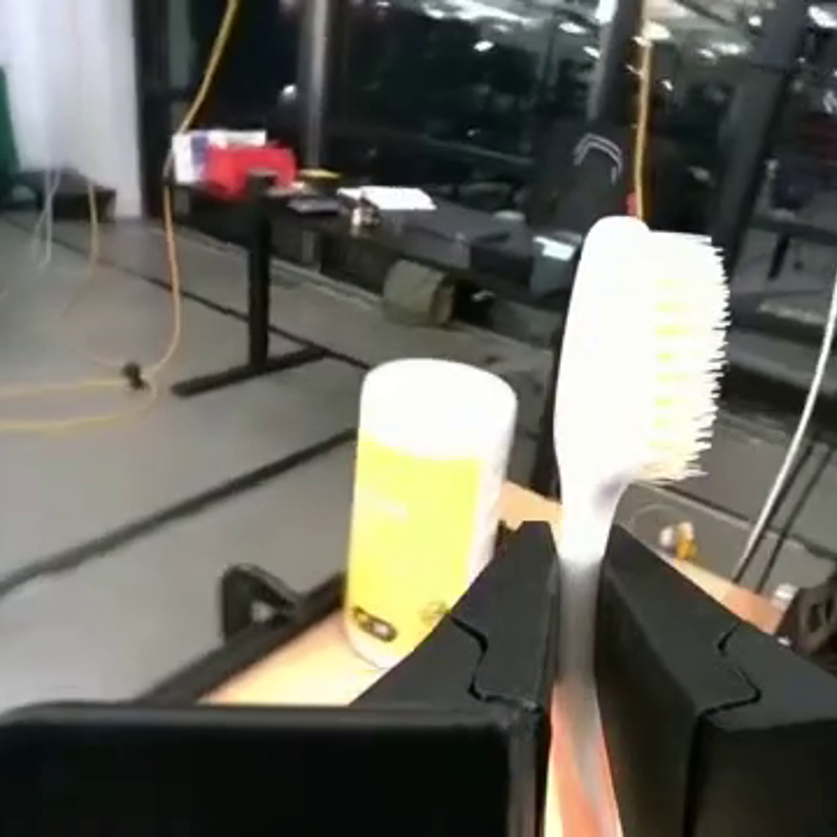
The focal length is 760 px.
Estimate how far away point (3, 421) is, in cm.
244.8
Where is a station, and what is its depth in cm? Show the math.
Location: (426, 503)
Endpoints: (352, 511), (495, 523)
Span in pixels = √((495 − 352)² + (523 − 511)²) = 144 px
True span ≈ 10.2 cm
Distance from the camera = focal length × true span / span in pixels = 760 × 10.2 / 144 = 53.8 cm
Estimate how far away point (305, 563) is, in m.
2.053
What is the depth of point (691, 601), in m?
0.078
